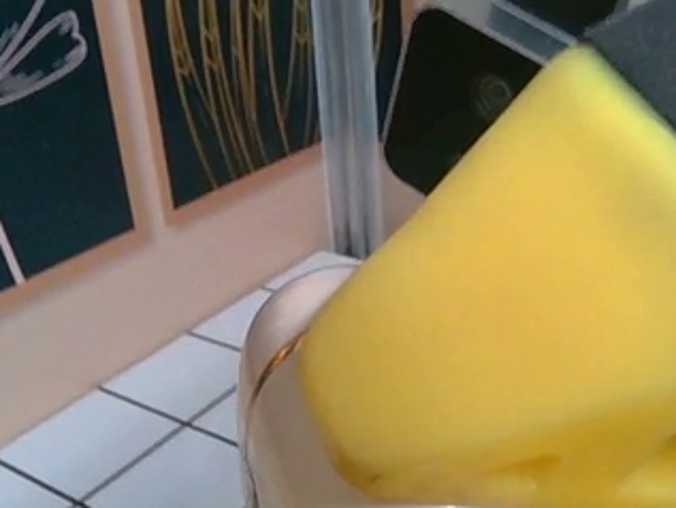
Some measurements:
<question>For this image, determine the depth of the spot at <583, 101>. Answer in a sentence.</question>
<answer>Its depth is about 70 mm.</answer>
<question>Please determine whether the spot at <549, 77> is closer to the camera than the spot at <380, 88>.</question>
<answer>Yes</answer>
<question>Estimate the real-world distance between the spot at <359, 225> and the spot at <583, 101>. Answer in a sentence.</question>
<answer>I get 837 mm.</answer>
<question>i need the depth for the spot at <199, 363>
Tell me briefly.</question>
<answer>Looks like 708 mm.</answer>
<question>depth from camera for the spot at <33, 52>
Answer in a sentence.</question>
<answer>I'd estimate 587 mm.</answer>
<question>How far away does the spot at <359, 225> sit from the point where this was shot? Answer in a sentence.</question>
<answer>I'd say 907 mm.</answer>
